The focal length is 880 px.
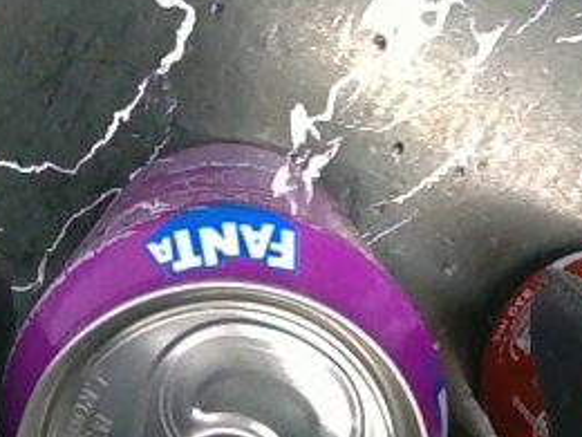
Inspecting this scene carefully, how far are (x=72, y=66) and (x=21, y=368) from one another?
0.12 metres

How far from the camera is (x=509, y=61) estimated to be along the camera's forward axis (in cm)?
21.9

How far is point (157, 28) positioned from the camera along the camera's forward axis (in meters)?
0.21

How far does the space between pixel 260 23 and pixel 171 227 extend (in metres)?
0.11

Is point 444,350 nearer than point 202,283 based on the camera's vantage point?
No

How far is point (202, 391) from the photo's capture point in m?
0.11

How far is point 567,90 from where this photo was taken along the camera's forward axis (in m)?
0.22

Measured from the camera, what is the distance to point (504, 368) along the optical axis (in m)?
0.22

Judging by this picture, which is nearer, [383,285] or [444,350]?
[383,285]

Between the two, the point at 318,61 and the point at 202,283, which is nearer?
the point at 202,283

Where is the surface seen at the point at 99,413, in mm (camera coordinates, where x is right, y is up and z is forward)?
(-23, -24, 108)

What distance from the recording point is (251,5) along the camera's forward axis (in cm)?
21.2

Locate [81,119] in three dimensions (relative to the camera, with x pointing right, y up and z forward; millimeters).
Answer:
(-51, 24, 215)

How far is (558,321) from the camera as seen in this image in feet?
0.44

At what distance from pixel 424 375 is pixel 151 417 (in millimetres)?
35

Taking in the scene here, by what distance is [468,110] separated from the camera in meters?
0.22

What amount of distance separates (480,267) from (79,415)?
14.2 centimetres

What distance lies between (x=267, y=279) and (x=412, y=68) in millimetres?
125

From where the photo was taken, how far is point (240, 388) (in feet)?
0.35

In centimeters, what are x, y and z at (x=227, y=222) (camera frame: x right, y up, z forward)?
(-0.8, -0.1, 11.4)

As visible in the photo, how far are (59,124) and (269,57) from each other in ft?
0.18
